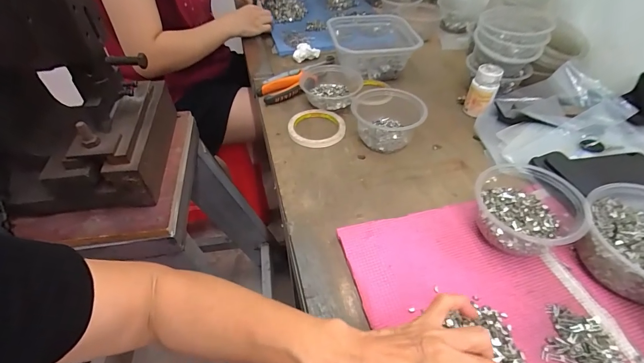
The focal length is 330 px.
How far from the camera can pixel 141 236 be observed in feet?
1.565

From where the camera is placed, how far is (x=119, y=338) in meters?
0.290

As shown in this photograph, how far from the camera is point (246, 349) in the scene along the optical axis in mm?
279

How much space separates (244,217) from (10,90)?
1.864ft

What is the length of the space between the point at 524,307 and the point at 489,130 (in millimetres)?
308

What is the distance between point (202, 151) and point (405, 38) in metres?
0.522

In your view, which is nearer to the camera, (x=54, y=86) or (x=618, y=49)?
(x=54, y=86)

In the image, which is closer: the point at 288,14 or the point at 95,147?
the point at 95,147

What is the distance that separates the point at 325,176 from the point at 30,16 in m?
0.379

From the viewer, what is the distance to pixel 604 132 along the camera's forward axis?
1.775ft

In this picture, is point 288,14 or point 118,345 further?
point 288,14

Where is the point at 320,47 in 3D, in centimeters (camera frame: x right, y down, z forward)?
(-0.4, -30.8, 76.3)

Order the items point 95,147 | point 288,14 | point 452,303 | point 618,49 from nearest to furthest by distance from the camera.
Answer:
point 452,303
point 95,147
point 618,49
point 288,14

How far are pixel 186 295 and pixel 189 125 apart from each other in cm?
43.4

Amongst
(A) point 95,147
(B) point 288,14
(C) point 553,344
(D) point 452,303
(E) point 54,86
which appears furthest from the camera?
(B) point 288,14

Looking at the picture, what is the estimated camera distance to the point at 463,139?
1.847 feet

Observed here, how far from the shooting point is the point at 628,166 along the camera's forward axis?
0.487m

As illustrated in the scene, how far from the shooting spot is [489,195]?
41.3 centimetres

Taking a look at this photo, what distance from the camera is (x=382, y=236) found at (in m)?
0.411

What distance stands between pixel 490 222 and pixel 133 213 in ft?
1.595

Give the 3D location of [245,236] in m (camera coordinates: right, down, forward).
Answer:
(-0.231, 0.166, 1.004)

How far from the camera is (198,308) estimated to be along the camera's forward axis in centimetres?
29.7

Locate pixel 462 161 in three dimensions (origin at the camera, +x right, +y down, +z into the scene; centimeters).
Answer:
(22.1, -3.2, 52.6)
